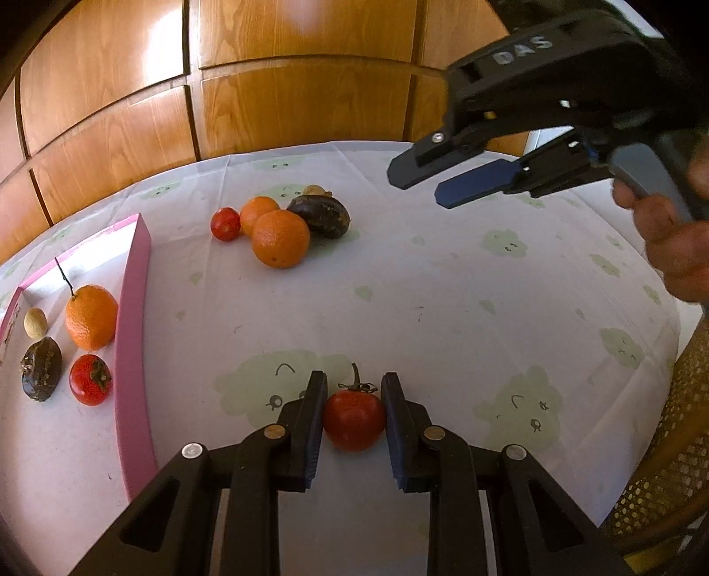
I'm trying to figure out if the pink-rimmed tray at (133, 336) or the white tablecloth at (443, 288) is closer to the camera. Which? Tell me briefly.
The pink-rimmed tray.
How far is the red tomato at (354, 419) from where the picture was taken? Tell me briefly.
9.8 cm.
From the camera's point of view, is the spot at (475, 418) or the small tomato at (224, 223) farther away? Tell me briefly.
The small tomato at (224, 223) is deeper.
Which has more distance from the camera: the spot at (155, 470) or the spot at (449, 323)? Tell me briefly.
The spot at (449, 323), I'd say.
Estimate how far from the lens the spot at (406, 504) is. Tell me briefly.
It's 9.0 cm away.
